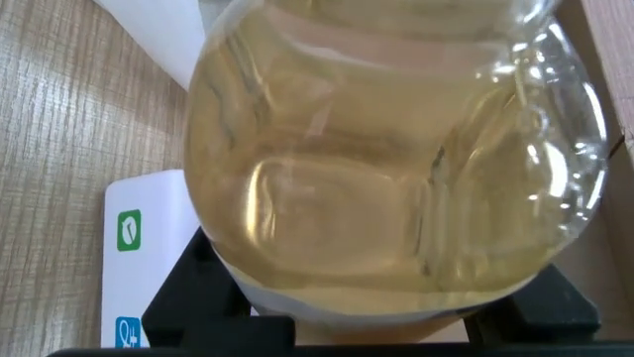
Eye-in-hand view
**Question:** Range to the scanner @ (x=149, y=259) (mm)? Leave out the unit.
**Answer:** 128

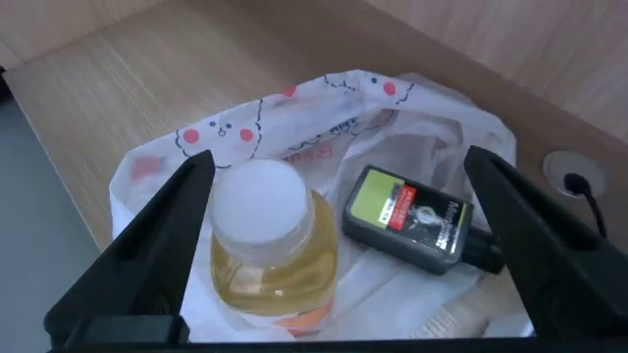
**Question:** Range to the bag @ (x=294, y=108) (mm)? Leave out the unit.
**Answer:** 291

